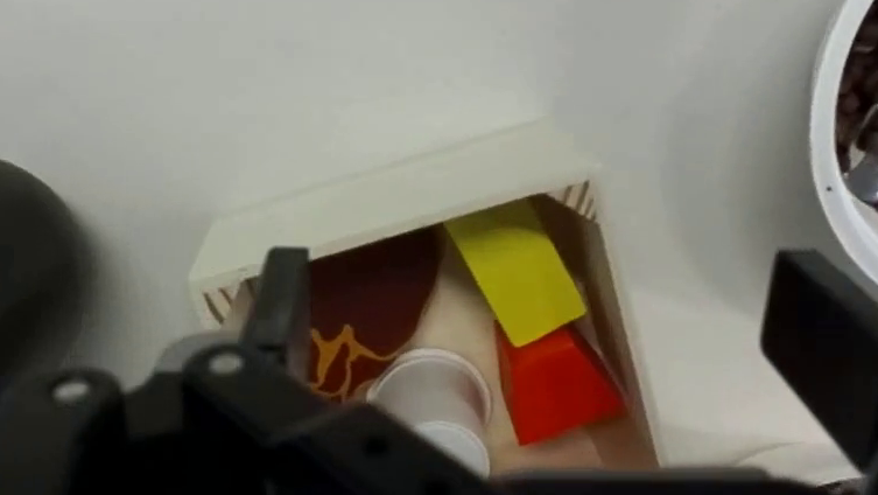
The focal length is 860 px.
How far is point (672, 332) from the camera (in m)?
0.342
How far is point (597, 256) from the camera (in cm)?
28.7
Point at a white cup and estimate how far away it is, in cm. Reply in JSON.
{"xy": [428, 391], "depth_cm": 30.9}
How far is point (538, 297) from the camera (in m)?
0.298
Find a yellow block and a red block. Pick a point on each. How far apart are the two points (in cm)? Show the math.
Yellow block: at (500, 239), depth ~ 29.9 cm
Red block: at (562, 397), depth ~ 30.2 cm
Gap in the image plane ~ 6.0 cm
Depth gap = 30.2 - 29.9 = 0.3 cm
Total distance = sqrt(gap in the image plane**2 + depth gap**2) = sqrt(6.0**2 + 0.3**2) = 6.0 cm
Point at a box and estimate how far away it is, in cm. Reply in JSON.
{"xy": [526, 164], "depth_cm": 28.6}
